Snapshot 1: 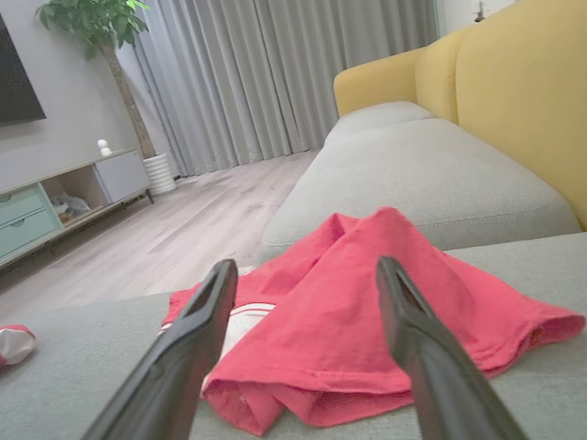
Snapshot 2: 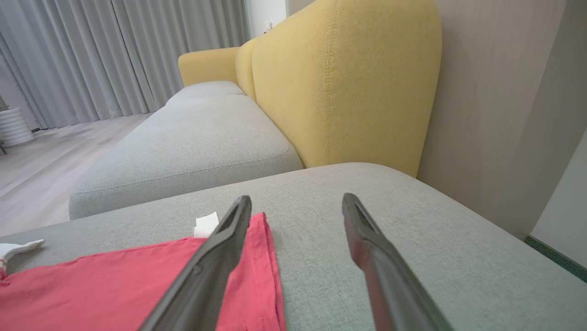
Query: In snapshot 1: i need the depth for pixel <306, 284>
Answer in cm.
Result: 28.6 centimetres.
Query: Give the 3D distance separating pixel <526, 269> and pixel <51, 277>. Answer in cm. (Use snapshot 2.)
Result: Straight line: 43.6 centimetres.
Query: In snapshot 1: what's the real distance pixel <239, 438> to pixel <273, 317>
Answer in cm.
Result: That's roughly 8.6 centimetres.
